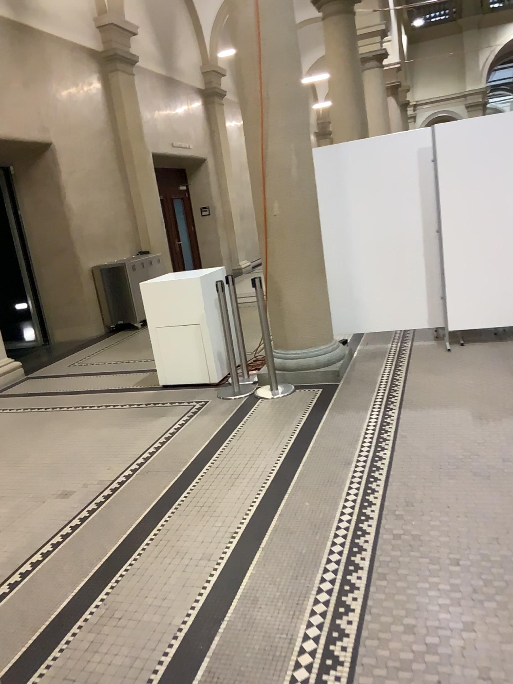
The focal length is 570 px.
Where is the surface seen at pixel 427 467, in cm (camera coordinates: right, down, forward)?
(93, 72, 307)

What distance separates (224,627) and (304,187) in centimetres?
338

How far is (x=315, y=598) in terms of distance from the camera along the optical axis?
2.19 meters

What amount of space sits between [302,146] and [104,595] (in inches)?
138

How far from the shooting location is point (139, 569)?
2543mm

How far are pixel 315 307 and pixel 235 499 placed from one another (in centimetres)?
213

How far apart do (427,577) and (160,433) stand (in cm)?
235

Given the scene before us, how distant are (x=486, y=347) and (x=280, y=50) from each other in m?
2.99

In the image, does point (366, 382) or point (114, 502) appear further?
point (366, 382)

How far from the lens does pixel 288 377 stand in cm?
490

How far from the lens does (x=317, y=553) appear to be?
2.47 metres

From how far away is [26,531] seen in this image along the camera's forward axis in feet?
9.88

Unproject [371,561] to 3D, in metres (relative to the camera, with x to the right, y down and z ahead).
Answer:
(0.48, 0.94, 2.36)

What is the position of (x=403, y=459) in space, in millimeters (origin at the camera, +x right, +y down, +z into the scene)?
(834, 704, 3205)

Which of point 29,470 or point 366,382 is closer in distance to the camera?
point 29,470

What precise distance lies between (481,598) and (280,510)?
105 centimetres

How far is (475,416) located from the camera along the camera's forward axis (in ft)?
11.8

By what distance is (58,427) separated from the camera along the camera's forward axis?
4578 millimetres

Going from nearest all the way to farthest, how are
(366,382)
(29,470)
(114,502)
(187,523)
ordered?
(187,523) < (114,502) < (29,470) < (366,382)

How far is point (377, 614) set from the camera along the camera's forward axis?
2.07m

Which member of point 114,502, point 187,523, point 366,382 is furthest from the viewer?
point 366,382

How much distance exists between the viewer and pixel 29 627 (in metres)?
2.25
